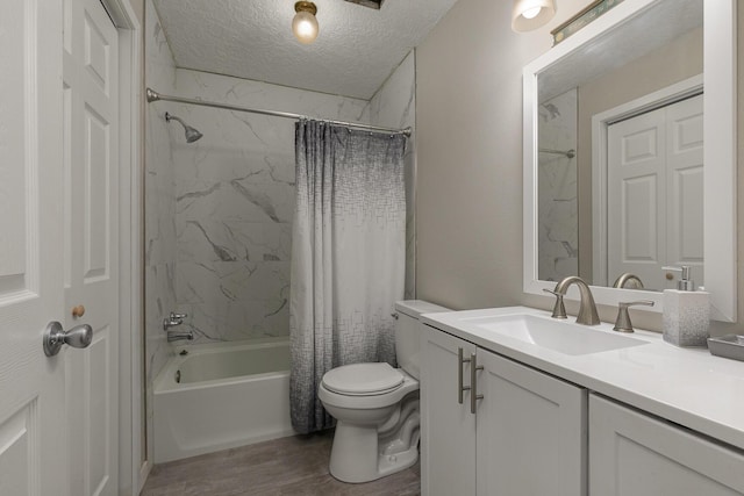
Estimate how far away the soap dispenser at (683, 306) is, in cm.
80.1
